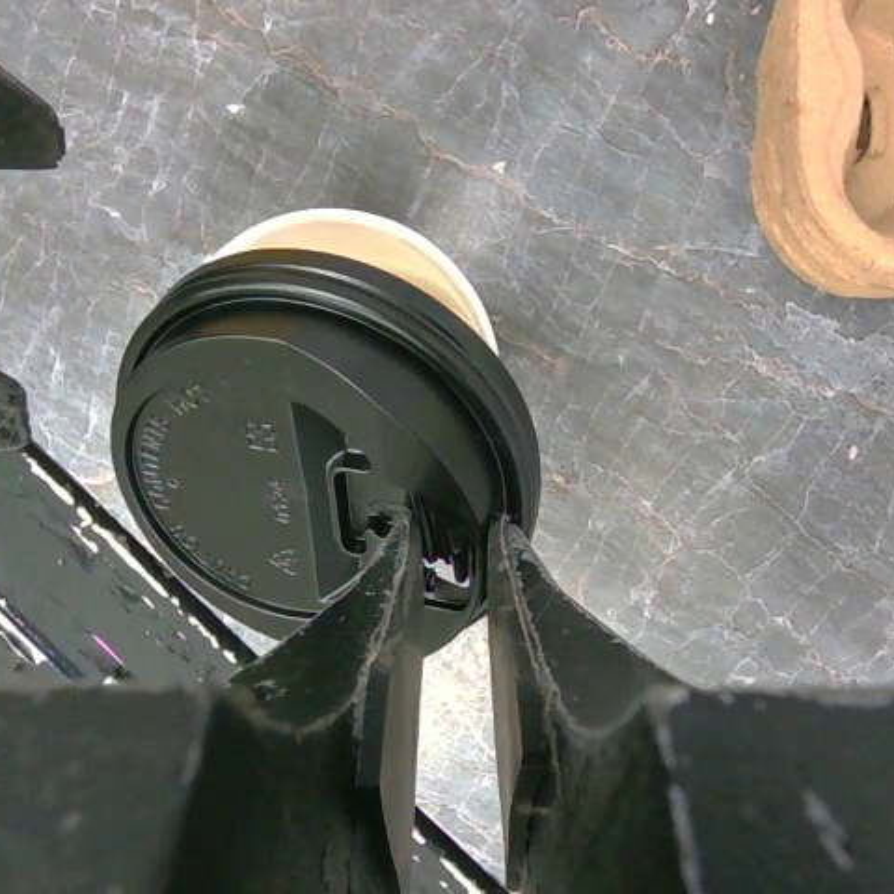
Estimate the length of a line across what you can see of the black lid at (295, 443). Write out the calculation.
Real size ≈ 8.1 cm
Endpoints: (114, 428), (538, 465)
Apparent size = √((538 - 114)² + (465 - 428)²) = 426 px
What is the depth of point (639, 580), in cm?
31.3
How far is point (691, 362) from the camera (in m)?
0.300
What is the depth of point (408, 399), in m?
0.134
